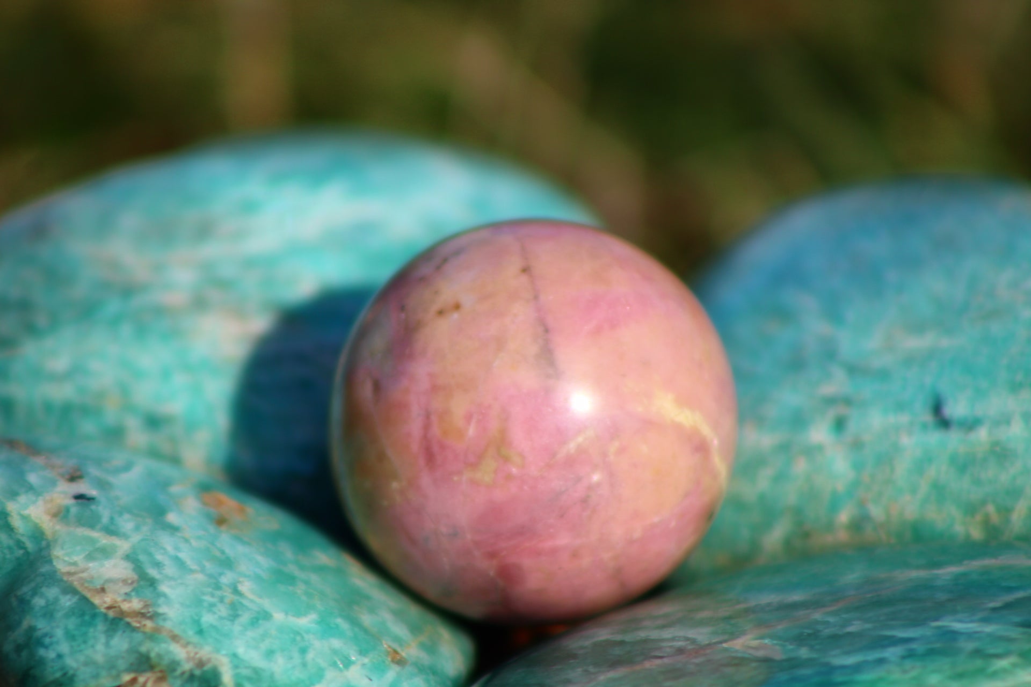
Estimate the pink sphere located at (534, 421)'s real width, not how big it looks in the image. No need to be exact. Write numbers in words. four centimetres
